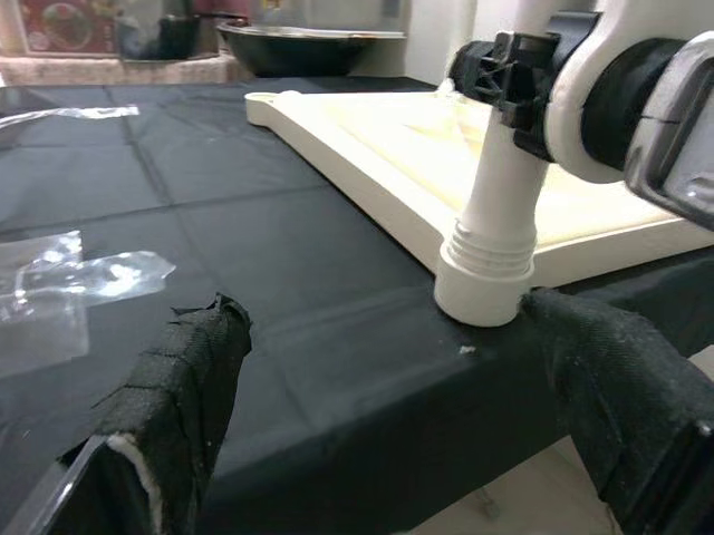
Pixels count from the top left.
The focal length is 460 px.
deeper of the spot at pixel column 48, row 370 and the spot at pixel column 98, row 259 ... The spot at pixel column 98, row 259.
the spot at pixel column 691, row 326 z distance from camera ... 38.6 cm.
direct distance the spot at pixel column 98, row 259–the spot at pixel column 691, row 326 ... 47.7 cm.
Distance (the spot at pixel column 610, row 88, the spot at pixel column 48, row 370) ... 28.5 cm.
